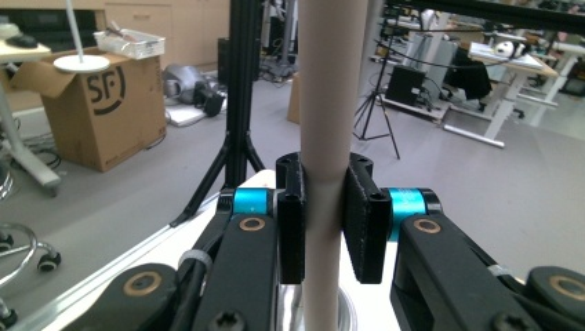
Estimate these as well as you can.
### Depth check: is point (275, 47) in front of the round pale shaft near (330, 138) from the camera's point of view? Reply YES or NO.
NO.

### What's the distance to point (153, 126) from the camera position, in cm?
178.6 cm.

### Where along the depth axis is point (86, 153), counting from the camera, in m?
1.503 m.

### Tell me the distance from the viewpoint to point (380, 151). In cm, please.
219.8 cm.

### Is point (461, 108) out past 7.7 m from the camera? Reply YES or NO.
NO.

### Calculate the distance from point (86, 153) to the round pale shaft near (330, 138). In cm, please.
176.9 cm.

